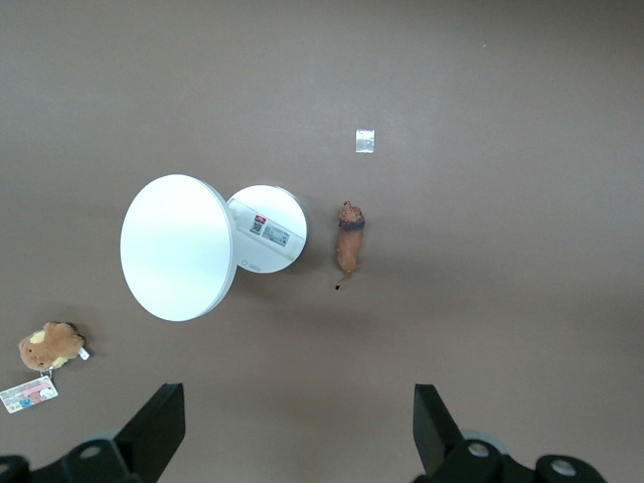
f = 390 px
[request] How far into the scene is the brown plush at (48, 346), counting from the camera in metres? No need to be exact.
[reply] 0.55 m
[request] depth of the lion statue at (348, 242)
Answer in metres. No need to be exact.
[reply] 0.49 m
[request] the depth at the spot at (236, 148) in metres? No need to be exact.
[reply] 0.53 m
[request] Let me know the depth of the spot at (17, 274). Answer in metres. No need to be exact.
[reply] 0.57 m
[request] How far is the spot at (225, 57) from me, looking through this camera in metres? No need to be exact.
[reply] 0.51 m
